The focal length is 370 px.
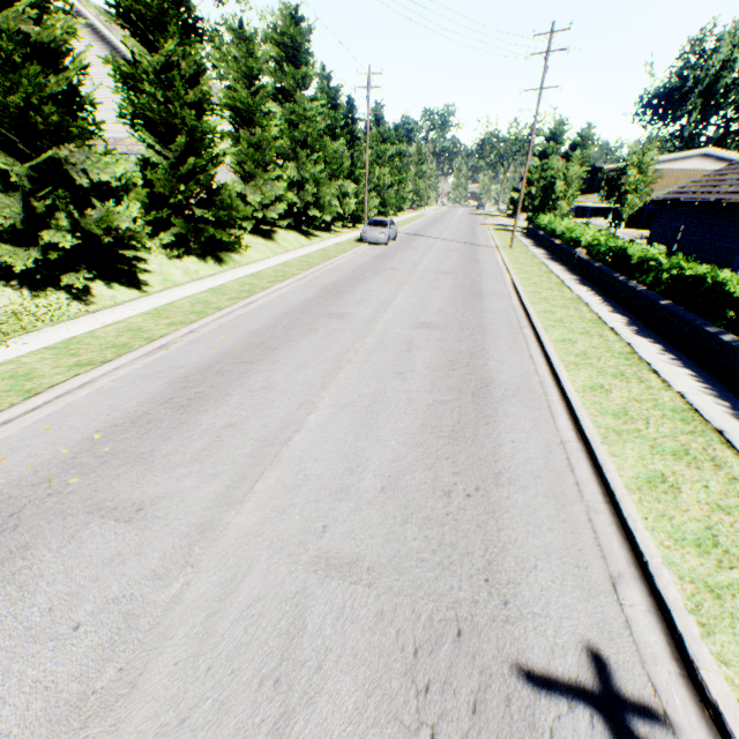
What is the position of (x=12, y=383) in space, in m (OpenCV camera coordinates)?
(-6.38, 0.26, 6.60)

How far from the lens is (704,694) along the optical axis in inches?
111

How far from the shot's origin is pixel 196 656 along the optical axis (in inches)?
116

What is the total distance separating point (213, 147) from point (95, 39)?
16.9 metres

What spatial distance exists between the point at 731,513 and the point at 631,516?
1.27m

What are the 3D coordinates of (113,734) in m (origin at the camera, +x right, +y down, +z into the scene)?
(-1.74, 2.49, 2.52)

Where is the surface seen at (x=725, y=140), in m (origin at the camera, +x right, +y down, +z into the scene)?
(61.37, -39.49, 63.66)

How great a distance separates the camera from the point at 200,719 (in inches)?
103

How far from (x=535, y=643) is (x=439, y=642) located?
2.69ft

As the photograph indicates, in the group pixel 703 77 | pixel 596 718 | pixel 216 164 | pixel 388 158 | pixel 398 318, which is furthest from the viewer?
pixel 703 77

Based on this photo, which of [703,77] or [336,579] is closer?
[336,579]

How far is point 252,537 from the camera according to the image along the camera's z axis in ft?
13.1

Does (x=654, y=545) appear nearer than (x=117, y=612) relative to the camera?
No

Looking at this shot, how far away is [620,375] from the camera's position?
304 inches

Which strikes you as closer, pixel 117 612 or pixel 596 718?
pixel 596 718

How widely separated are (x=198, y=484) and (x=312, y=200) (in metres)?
22.7

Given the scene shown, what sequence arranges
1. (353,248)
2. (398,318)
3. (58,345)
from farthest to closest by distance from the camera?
(353,248)
(398,318)
(58,345)

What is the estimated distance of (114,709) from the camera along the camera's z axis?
8.66 ft

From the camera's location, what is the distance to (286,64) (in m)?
21.5

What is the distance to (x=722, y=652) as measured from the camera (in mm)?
3021

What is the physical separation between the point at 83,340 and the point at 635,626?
1080 centimetres

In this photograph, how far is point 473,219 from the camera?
54.8 m

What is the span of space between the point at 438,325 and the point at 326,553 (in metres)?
7.87
